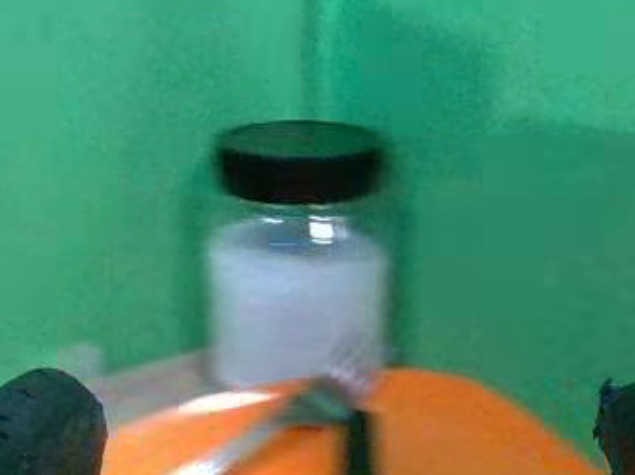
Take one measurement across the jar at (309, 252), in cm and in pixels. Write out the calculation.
True span ≈ 9.8 cm
Opposite edges: (207, 255), (386, 251)
Span in pixels = √((386 − 207)² + (255 − 251)²) = 179 px
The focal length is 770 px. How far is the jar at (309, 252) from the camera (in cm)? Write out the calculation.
Distance = focal length × true span / span in pixels = 770 × 9.8 / 179 = 42.2 cm
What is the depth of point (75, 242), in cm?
43.6
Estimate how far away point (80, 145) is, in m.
0.418
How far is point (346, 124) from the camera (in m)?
0.440
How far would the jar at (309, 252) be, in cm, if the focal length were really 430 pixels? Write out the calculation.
Distance = focal length × true span / span in pixels = 430 × 9.8 / 179 = 23.5 cm
